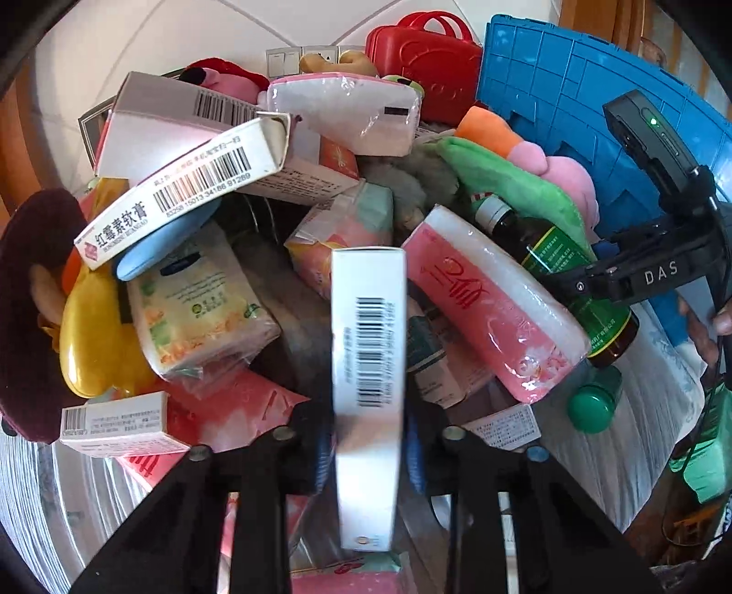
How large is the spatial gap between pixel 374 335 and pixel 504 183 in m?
0.158

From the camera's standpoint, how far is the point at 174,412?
89 millimetres

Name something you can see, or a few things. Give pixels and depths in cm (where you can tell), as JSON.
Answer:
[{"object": "yellow toy", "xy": [92, 338]}, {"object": "green cap", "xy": [592, 406], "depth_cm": 14.2}, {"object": "blue plastic crate", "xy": [571, 77]}, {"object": "red toy suitcase", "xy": [425, 55]}, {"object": "barcode", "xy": [368, 347], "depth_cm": 8.5}]

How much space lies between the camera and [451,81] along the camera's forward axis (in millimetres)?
437

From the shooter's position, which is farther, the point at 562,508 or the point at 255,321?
the point at 255,321

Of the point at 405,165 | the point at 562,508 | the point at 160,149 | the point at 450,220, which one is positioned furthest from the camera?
the point at 405,165

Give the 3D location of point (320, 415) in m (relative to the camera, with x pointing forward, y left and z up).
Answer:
(0.087, 0.014, -0.035)

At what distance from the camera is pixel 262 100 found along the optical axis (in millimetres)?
221

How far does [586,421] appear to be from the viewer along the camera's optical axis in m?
0.149

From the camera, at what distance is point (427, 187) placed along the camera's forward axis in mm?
195

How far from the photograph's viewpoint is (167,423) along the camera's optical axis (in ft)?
0.262

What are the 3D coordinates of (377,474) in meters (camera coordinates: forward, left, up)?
(0.093, -0.005, -0.062)

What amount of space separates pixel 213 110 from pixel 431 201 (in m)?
0.167

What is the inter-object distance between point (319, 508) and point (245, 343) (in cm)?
10.5

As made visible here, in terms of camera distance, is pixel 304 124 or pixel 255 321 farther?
pixel 304 124

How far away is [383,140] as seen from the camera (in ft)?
0.491

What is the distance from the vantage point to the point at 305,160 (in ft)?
0.380

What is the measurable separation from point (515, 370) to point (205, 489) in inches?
5.36
